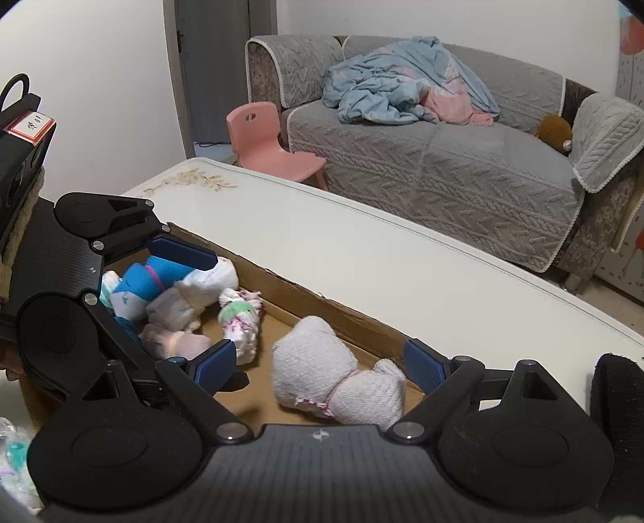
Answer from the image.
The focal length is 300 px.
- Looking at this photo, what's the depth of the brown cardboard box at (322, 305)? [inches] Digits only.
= 8.8
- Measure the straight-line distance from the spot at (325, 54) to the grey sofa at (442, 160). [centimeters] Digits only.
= 85.3
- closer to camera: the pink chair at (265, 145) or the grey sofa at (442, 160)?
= grey sofa
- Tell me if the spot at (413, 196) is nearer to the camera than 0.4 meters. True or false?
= false
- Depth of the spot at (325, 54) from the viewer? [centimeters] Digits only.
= 118.1
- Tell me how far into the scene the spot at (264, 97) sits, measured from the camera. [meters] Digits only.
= 1.137
